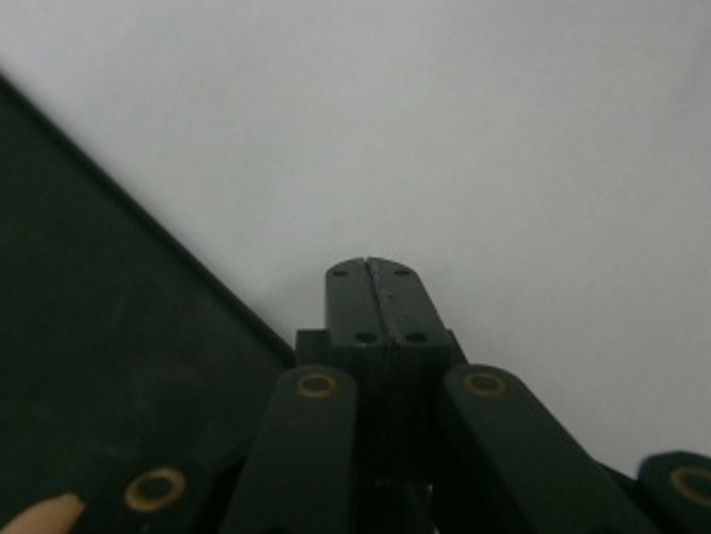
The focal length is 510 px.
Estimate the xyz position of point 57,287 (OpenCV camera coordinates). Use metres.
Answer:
(-0.067, 0.005, 0.111)

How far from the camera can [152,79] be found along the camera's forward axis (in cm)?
12.8

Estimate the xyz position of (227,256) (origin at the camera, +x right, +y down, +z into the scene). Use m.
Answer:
(-0.030, -0.002, 0.117)

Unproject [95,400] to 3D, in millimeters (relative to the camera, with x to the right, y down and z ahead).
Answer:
(-51, 26, 97)

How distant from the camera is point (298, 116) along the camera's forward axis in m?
0.127

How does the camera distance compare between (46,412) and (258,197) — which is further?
(258,197)

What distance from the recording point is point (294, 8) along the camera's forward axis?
5.34 inches

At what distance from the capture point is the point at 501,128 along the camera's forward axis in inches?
5.09

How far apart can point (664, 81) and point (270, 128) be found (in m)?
0.102

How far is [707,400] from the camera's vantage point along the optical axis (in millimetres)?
115

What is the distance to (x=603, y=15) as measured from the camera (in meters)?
0.140

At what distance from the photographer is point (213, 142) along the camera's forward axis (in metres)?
0.124

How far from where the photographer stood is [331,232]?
120 millimetres

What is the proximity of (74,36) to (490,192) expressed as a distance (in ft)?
0.376

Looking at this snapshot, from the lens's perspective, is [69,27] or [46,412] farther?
[69,27]

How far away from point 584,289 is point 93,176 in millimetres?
118

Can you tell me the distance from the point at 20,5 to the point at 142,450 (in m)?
0.122

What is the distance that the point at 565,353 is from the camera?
11.6cm

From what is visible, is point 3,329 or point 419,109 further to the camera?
point 419,109

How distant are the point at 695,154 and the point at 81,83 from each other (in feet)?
0.508

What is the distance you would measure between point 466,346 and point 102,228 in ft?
0.285
